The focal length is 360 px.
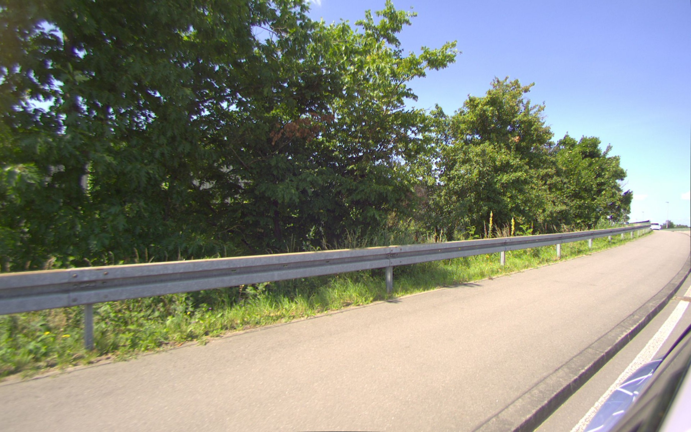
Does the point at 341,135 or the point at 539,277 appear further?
the point at 341,135

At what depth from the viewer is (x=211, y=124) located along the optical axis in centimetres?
848

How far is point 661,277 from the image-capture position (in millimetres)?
8006

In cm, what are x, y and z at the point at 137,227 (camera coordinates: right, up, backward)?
(-318, -23, -557)

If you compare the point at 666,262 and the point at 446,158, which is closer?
the point at 666,262

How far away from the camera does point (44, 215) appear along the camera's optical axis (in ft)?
15.7

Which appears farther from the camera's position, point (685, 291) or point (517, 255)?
point (517, 255)

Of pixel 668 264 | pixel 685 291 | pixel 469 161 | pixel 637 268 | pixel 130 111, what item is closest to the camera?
pixel 130 111

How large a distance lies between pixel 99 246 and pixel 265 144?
211 inches

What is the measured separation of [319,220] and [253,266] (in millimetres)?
3047

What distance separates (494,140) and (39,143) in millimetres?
14245

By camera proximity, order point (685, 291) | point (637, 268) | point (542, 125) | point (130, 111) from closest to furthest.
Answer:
point (130, 111) < point (685, 291) < point (637, 268) < point (542, 125)

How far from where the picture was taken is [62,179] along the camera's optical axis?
4.92 meters

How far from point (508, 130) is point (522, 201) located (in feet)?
10.1

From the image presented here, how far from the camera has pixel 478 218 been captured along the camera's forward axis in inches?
513

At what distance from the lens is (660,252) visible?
43.0 ft

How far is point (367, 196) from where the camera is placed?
9.06 m

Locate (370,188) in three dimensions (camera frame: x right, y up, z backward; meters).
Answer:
(0.69, 0.53, -8.40)

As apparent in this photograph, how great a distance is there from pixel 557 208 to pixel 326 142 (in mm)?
14640

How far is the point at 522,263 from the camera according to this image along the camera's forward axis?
883 centimetres

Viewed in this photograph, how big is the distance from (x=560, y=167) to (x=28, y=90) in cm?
2247

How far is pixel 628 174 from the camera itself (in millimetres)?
39378

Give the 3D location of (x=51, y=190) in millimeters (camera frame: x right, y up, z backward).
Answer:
(-3948, 276, -4869)
